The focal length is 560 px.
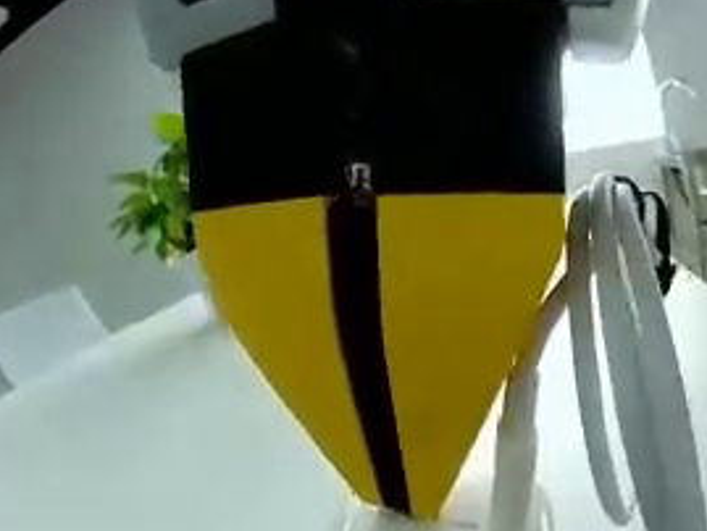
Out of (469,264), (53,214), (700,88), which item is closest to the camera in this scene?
(469,264)

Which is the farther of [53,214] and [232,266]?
[53,214]

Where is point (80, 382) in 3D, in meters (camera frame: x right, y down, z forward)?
(-0.433, 0.167, 0.784)

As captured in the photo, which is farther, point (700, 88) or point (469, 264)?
point (700, 88)

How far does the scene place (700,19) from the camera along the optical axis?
5.977 feet

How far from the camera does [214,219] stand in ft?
0.219

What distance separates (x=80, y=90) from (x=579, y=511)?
10.048 feet

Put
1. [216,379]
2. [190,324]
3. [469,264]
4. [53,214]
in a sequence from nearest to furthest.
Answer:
[469,264]
[216,379]
[190,324]
[53,214]

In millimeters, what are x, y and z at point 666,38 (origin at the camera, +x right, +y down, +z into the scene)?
(1234, -989, 1894)

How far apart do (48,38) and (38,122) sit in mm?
483

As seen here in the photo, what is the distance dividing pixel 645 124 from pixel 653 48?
334mm

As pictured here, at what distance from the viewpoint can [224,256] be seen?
6.7 centimetres

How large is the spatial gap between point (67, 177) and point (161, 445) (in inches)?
107.59

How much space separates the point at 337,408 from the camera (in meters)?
0.068

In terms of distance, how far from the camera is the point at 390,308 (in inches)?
2.38

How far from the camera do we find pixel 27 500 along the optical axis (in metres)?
0.362

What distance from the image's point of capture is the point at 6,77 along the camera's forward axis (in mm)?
2672

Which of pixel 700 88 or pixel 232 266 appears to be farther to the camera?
pixel 700 88

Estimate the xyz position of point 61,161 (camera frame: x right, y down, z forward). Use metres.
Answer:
(-1.571, -0.598, 2.669)

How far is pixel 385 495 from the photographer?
7.3cm

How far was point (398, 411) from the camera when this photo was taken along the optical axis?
0.212 feet

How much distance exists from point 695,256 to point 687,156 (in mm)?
385

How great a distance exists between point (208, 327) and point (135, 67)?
2.195m
